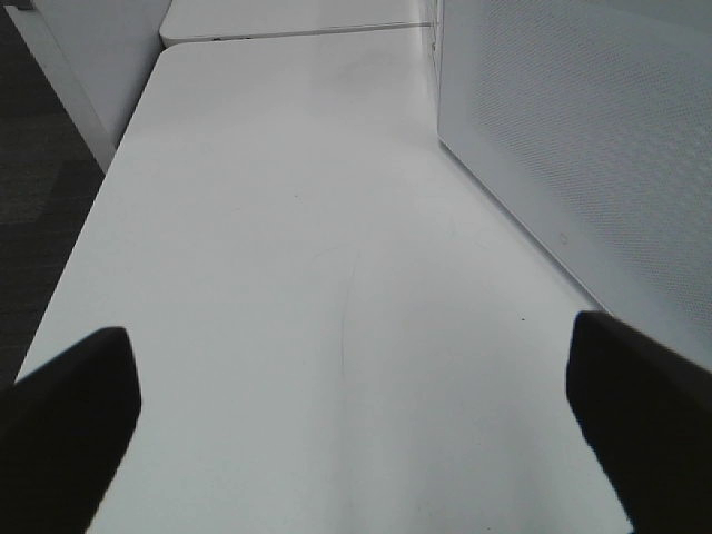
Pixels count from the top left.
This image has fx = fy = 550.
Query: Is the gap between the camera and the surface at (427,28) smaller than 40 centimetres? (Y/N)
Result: N.
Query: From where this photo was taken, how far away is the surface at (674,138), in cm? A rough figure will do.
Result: About 29 centimetres.
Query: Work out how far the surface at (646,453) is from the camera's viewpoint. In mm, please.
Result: About 96 millimetres.
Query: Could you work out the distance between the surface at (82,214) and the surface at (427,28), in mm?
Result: About 1260 millimetres.
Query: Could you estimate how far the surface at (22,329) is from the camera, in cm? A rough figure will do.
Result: About 134 centimetres.
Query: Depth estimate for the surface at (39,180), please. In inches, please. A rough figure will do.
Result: About 67 inches.
